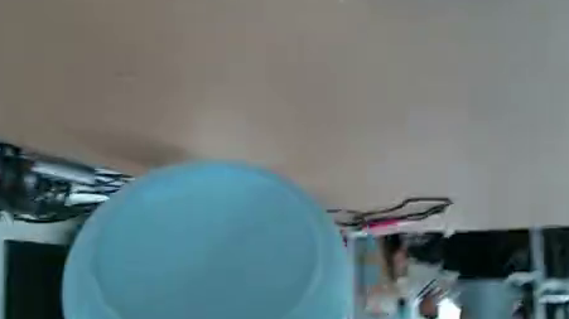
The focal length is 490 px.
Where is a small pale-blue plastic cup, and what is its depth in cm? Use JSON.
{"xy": [210, 291], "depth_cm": 9.2}
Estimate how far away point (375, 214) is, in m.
0.993
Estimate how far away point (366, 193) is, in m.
0.786
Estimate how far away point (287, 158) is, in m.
0.604
